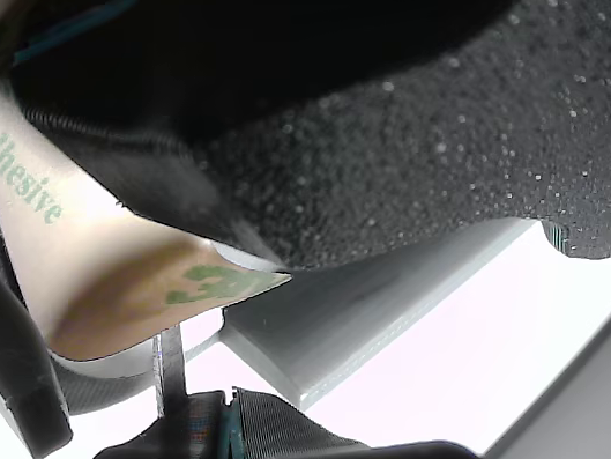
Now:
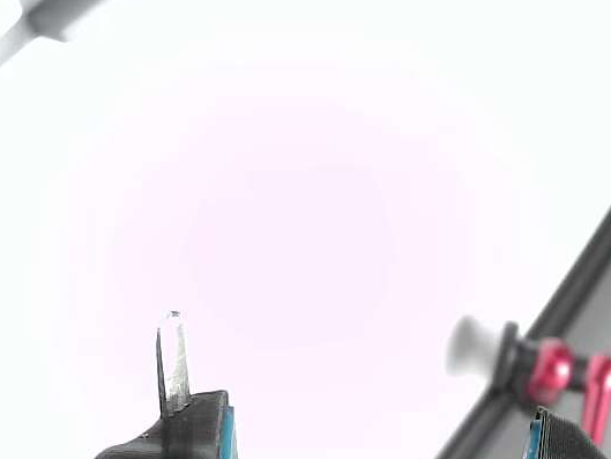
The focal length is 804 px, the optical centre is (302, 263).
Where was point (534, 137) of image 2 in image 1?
[514, 351]
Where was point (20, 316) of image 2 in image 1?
out of view
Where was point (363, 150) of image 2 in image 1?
[389, 374]
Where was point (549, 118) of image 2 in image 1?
[532, 333]
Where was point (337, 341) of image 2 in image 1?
out of view
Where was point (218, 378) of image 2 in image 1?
out of view
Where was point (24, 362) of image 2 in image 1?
out of view
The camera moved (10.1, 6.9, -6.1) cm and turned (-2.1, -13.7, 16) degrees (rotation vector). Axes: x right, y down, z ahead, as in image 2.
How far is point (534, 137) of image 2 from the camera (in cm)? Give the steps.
Match in image 1: (514, 351)
Lens distortion: too large to triangulate
Depth ≈ 51.3 cm
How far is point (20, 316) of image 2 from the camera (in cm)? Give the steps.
Match in image 1: out of view, so can't triangulate
Depth ≈ 29.2 cm
